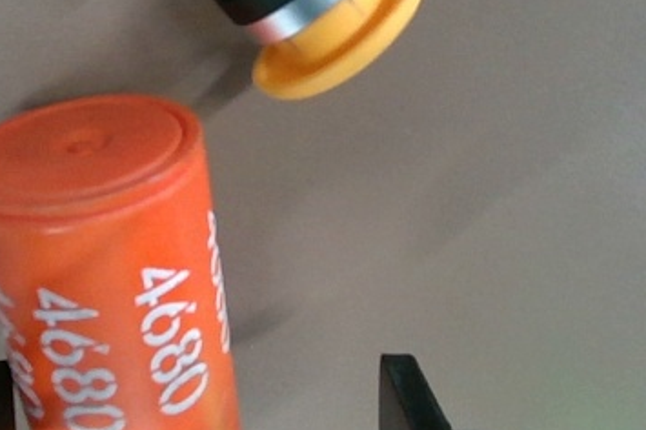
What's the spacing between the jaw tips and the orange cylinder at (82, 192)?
The separation between the fingertips and the orange cylinder measures 7.2 cm.

